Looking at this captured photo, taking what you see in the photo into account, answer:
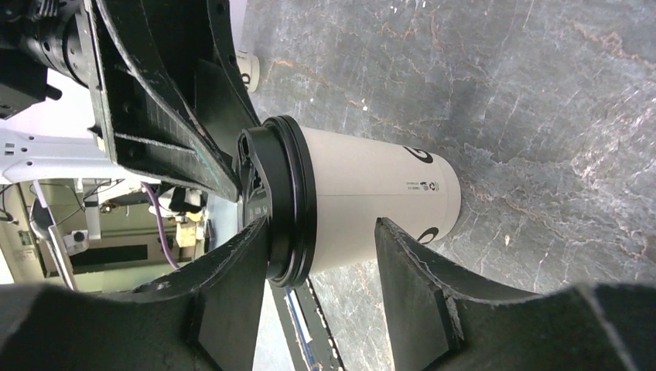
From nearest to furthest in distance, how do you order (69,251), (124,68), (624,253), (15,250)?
1. (624,253)
2. (124,68)
3. (69,251)
4. (15,250)

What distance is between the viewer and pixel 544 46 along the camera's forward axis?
160 mm

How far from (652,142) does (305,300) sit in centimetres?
35.2

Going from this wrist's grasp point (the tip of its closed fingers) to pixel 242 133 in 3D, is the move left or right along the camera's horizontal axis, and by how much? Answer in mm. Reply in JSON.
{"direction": "left", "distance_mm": 40}

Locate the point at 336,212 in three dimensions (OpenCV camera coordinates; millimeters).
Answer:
(5, 11, 148)

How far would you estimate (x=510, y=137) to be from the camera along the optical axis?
176mm

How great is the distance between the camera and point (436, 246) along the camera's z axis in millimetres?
222

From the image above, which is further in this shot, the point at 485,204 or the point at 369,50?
the point at 369,50

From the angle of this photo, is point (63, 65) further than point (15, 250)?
No

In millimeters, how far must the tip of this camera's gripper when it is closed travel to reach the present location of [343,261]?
26

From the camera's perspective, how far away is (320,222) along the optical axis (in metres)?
0.14

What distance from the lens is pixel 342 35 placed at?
325 millimetres

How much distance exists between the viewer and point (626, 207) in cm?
13.4

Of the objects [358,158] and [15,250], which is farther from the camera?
[15,250]

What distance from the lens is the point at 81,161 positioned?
0.45m

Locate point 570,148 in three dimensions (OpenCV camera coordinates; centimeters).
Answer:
(11.1, -1.8, 15.1)

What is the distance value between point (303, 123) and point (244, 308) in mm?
330

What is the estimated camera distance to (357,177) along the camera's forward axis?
0.16m

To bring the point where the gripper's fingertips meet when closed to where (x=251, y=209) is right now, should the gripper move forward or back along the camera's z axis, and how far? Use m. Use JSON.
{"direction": "forward", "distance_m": 0.028}

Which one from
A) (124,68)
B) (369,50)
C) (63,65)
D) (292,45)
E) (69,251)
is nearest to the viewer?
(124,68)

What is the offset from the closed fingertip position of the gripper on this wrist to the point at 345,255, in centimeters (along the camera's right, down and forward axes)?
(1.1, 1.6, 1.0)

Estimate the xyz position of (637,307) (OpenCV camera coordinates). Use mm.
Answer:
(30, 12, 32)

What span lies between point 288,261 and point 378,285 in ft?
0.50

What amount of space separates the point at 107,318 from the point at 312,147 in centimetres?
11.8

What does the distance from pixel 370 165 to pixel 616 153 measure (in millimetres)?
102

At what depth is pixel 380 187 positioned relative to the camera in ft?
0.54

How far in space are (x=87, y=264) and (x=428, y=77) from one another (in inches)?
249.73
